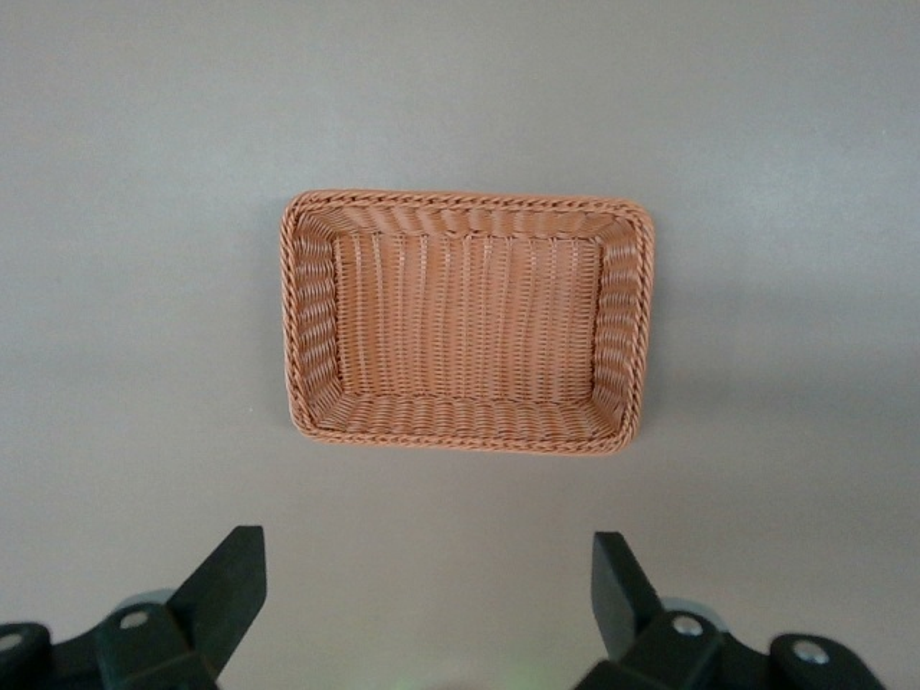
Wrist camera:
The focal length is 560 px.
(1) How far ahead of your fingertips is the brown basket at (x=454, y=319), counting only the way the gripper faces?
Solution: I'd say 17 in.
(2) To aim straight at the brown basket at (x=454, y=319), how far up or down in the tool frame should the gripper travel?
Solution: Jog 2 in up.
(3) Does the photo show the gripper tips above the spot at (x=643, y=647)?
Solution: Yes.
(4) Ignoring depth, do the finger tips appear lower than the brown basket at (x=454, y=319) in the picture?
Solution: Yes.
